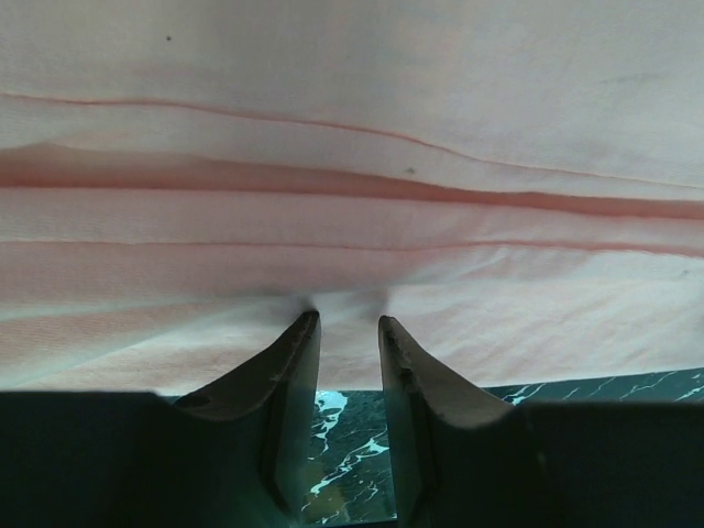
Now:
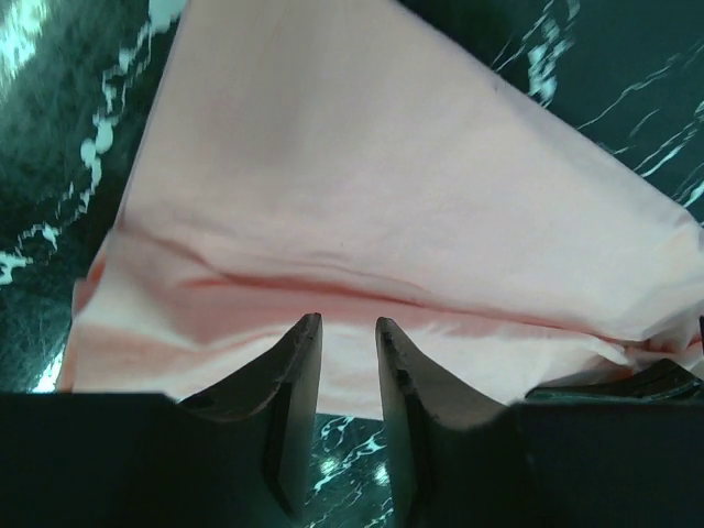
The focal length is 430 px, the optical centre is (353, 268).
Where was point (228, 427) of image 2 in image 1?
on the gripper
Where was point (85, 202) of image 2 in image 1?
out of view
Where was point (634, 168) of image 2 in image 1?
out of view
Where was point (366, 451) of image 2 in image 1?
[370, 453]
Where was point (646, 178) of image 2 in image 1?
out of view
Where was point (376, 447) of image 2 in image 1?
[383, 447]
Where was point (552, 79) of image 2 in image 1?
out of view
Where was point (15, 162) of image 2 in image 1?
out of view
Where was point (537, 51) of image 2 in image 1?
out of view
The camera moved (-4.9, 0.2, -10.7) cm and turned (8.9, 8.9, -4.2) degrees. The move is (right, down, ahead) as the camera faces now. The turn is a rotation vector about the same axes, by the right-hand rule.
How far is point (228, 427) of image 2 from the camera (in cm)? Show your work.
Match in image 1: it moves with the camera, so can't triangulate
Depth by eye ≈ 4.4 cm
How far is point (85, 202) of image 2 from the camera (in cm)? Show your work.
Match in image 1: out of view, so can't triangulate
Depth by eye ≈ 15.6 cm
